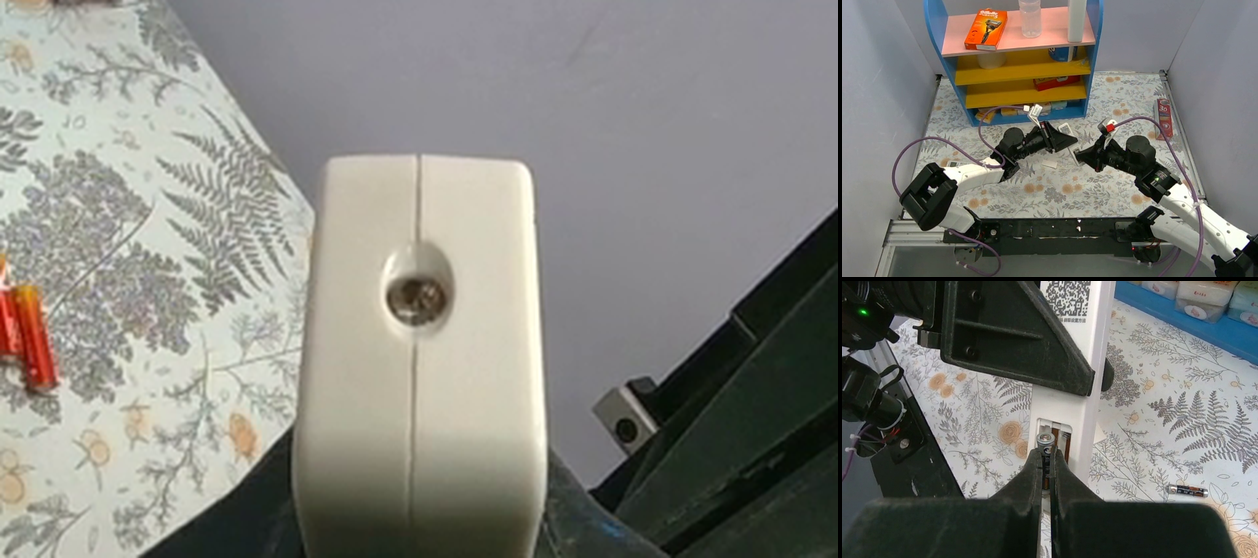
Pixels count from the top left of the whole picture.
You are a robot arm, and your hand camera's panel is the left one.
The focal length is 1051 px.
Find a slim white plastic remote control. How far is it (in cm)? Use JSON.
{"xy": [418, 464], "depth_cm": 7.7}
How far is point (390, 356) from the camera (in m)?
0.080
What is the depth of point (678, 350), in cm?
71.2
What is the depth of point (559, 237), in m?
0.689
